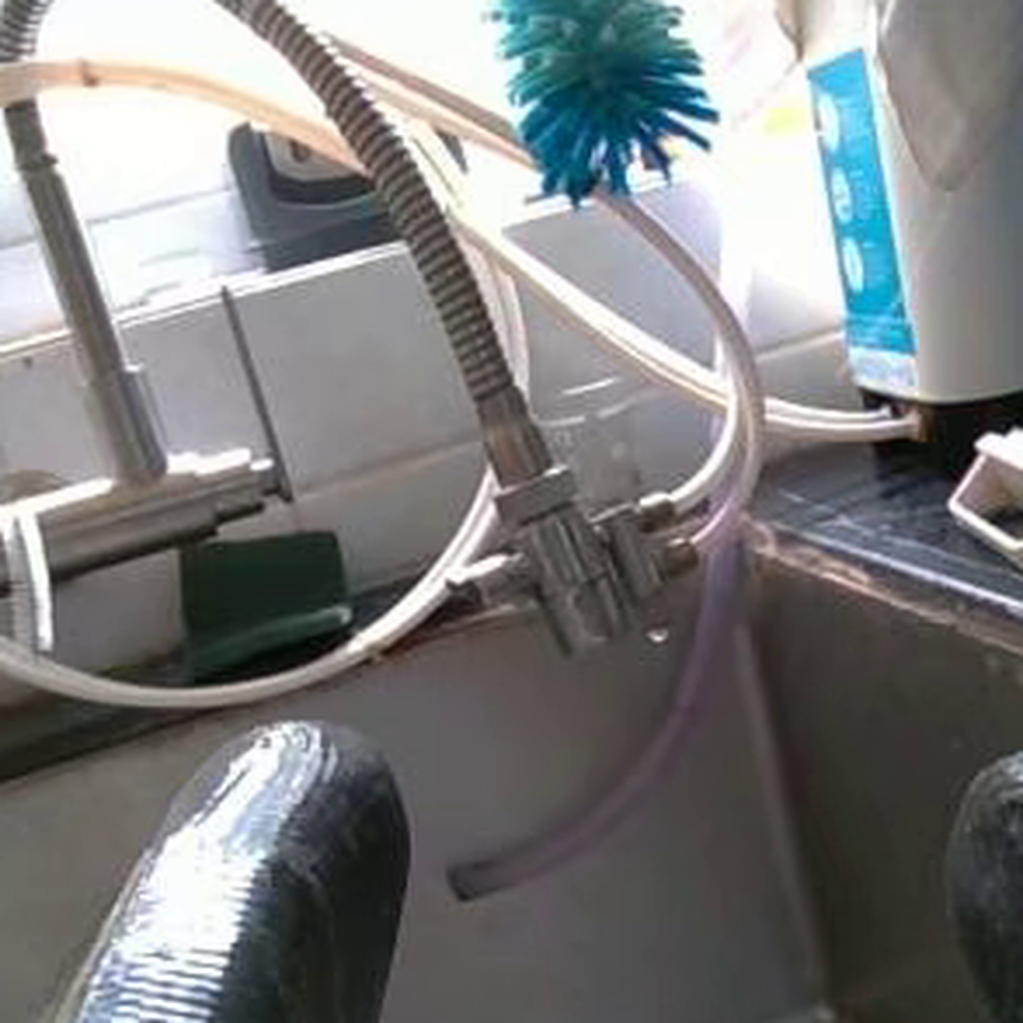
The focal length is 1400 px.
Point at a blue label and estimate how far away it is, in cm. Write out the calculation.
Position in the image: (843, 109)
Opposite edges: (834, 61), (885, 359)
Size in the image = √((885 - 834)² + (359 - 61)²) = 302 px
Real size ≈ 10.5 cm
Depth = focal length × real size / size in the image = 1400 × 10.5 / 302 = 48.7 cm
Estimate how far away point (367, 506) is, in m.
0.556
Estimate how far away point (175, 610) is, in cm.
53.6
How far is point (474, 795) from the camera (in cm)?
54.7
